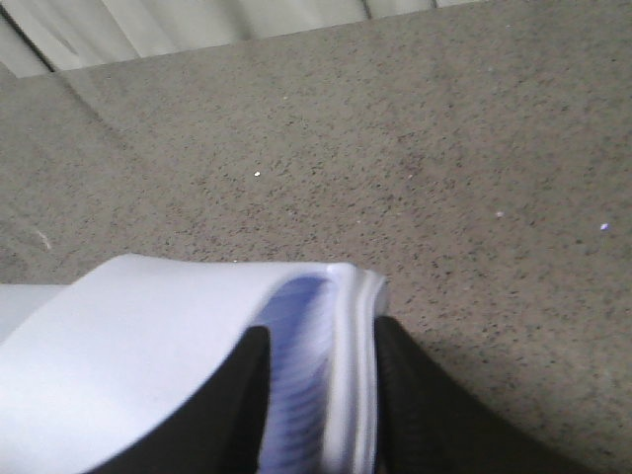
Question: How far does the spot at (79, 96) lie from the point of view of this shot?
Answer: 0.703 m

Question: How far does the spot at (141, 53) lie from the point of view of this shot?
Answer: 0.696 m

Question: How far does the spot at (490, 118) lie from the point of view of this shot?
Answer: 0.364 m

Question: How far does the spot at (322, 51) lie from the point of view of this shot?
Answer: 0.523 m

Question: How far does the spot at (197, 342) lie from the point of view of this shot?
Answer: 0.166 m

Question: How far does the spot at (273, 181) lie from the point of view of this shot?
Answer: 0.414 m

